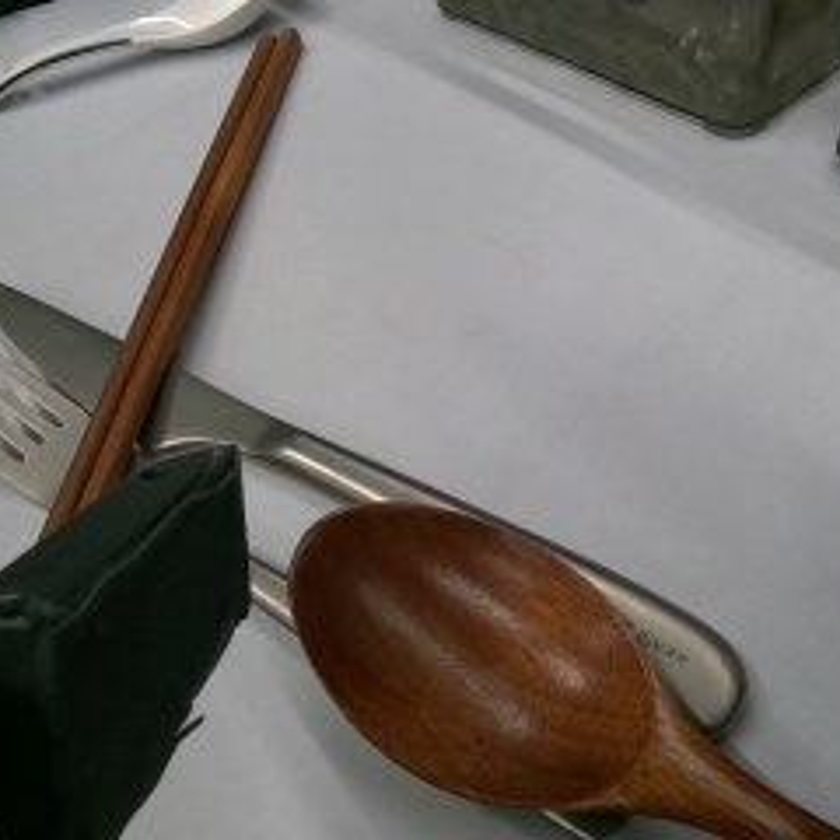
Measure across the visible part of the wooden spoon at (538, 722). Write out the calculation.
Physical size ≈ 3.5 cm
Edges: (467, 796), (628, 631)
Apparent size = √((628 - 467)² + (796 - 631)²) = 231 px
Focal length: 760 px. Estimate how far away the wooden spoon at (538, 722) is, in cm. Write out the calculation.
Depth = focal length × physical size / apparent size = 760 × 3.5 / 231 = 11.5 cm
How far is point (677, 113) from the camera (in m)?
0.23
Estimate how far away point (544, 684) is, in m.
0.12
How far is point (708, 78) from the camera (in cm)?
21.5
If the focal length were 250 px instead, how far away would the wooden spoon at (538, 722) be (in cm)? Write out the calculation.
Depth = focal length × physical size / apparent size = 250 × 3.5 / 231 = 3.8 cm
